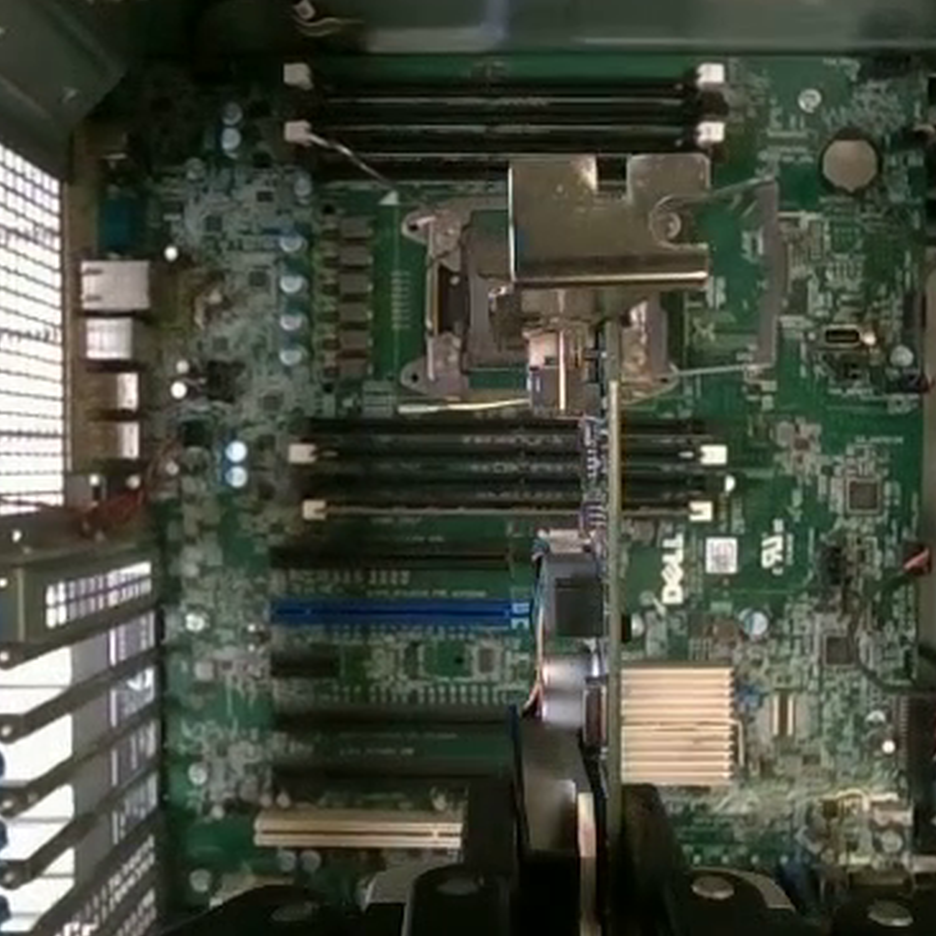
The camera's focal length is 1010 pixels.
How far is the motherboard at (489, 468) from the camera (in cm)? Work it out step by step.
Real span ≈ 28.6 cm
Endpoints: (150, 485), (918, 448)
Span in pixels = √((918 - 150)² + (485 - 448)²) = 769 px
Distance = focal length × real span / span in pixels = 1010 × 28.6 / 769 = 37.6 cm
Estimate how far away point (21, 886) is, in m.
0.274
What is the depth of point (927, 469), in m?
0.379
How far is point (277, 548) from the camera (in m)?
0.376
